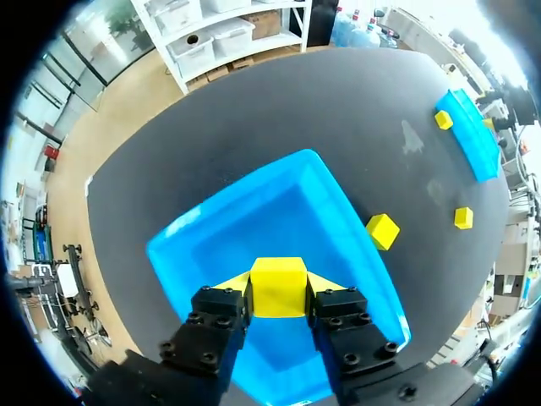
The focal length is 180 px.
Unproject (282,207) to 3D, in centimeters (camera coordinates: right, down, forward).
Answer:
(0.5, 0.1, 19.9)

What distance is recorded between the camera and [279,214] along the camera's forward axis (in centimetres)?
19.8

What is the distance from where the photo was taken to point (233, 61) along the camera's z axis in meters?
1.047

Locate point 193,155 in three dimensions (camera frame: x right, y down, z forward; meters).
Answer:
(-0.115, -0.069, 0.213)

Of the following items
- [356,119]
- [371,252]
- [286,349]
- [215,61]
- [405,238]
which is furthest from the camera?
[215,61]

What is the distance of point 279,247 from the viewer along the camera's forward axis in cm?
19.2

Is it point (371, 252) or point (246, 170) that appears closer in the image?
point (371, 252)

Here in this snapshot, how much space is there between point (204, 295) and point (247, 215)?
12.6cm

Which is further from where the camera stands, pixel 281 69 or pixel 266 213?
pixel 281 69

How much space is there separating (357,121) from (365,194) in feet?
0.371

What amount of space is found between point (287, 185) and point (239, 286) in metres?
0.122

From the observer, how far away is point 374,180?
208mm

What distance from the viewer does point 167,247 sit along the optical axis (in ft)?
0.467

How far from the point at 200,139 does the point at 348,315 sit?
0.250 metres

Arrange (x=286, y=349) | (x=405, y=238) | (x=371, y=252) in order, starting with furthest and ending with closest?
(x=405, y=238)
(x=286, y=349)
(x=371, y=252)

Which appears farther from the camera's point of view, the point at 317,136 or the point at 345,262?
the point at 317,136

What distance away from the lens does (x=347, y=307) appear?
0.227ft

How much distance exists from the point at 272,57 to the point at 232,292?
1695mm

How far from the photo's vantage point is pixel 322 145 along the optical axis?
216 mm

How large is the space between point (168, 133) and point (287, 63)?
0.238 m

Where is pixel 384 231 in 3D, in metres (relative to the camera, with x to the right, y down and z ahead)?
(0.116, 0.027, 0.170)

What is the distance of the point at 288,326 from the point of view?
176 mm

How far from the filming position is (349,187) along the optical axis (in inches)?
8.13
